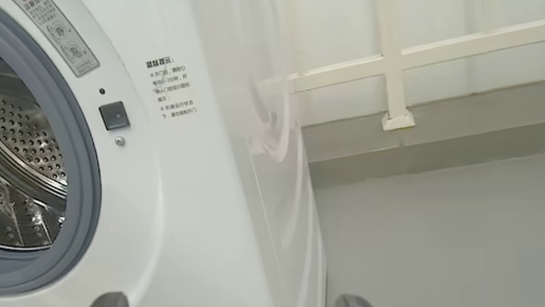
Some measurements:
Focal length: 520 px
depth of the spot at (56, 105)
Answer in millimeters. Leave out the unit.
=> 412
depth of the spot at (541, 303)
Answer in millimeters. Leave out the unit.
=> 735
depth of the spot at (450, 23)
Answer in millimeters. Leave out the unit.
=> 1158
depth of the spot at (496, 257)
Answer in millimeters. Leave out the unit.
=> 849
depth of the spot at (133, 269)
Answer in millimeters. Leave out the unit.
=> 477
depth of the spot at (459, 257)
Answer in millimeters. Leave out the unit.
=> 871
